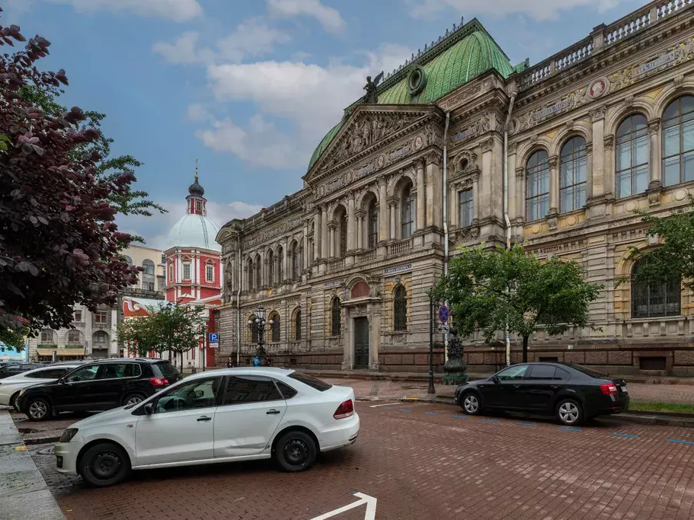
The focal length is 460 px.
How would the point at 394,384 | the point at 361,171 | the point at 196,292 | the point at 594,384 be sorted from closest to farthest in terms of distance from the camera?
1. the point at 594,384
2. the point at 394,384
3. the point at 361,171
4. the point at 196,292

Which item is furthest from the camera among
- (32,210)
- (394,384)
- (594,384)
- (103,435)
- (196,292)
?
(196,292)

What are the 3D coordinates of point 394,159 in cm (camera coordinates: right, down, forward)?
(302, -640, 2929)

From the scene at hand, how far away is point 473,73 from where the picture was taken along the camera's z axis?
27.6 m

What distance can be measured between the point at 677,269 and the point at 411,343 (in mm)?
16096

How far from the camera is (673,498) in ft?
18.8

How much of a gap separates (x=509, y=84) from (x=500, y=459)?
900 inches

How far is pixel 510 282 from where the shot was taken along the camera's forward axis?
1580 centimetres

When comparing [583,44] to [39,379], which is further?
[583,44]

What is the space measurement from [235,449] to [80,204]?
416cm

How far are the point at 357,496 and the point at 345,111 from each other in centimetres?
3544

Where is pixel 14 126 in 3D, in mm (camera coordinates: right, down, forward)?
(-4004, -1610, 5639)

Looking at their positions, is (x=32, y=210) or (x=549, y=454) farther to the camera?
(x=549, y=454)

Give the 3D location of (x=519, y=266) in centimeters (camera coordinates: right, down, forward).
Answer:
(583, 23, 1544)

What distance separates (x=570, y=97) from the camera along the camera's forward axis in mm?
23065

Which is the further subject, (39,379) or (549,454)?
(39,379)

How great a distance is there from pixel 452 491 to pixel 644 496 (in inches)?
95.6

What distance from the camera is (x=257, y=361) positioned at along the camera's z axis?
1129 inches

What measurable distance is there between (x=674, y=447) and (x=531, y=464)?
10.6 ft

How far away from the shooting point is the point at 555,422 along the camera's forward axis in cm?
1097

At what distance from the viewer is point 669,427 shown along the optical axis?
33.4ft

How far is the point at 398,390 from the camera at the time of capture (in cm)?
1898

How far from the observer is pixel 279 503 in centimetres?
586
